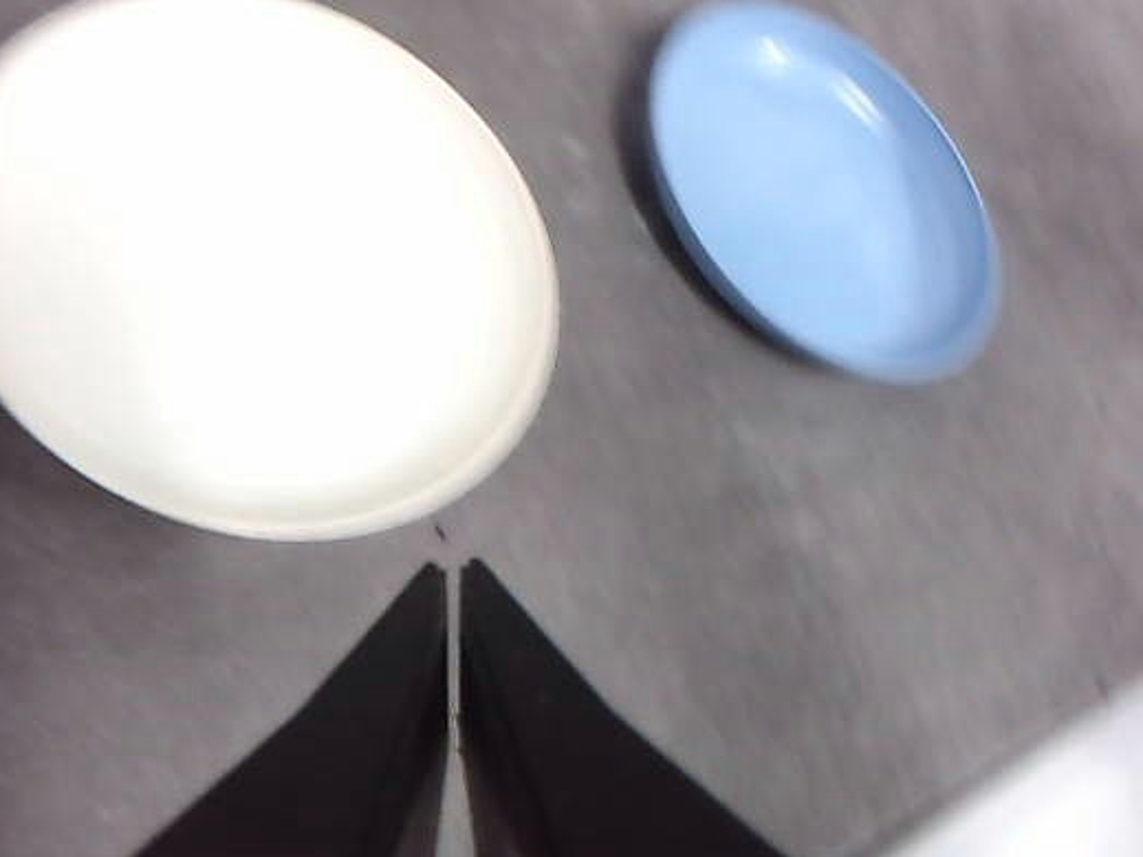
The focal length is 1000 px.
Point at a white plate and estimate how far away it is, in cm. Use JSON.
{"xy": [241, 256], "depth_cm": 34.5}
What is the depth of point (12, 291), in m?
0.30
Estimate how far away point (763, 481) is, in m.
0.41
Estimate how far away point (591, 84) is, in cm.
45.9
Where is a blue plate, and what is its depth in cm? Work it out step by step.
Position in the image: (822, 201)
Endpoints: (666, 39), (977, 351)
Size in the image = sqrt((977 - 666)^2 + (351 - 39)^2) = 441 px
Physical size: about 20.4 cm
Depth = focal length * physical size / size in the image = 1000 * 20.4 / 441 = 46.3 cm
